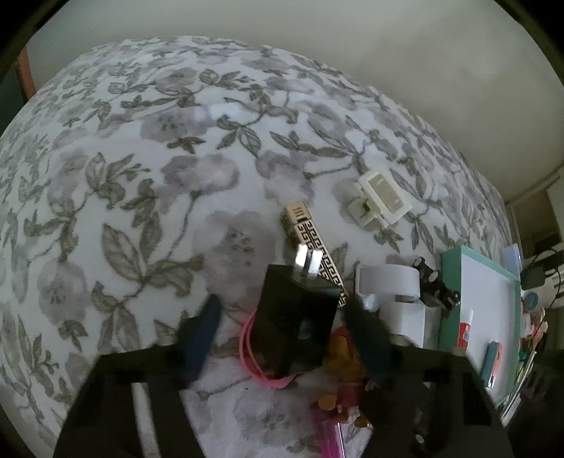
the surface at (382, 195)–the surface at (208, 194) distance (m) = 0.148
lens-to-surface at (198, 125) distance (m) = 0.180
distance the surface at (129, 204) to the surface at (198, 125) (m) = 0.102
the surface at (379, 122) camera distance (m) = 0.252
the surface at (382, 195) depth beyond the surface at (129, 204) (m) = 0.034
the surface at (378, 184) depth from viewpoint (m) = 0.175
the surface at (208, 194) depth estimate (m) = 0.161
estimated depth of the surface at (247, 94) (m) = 0.210
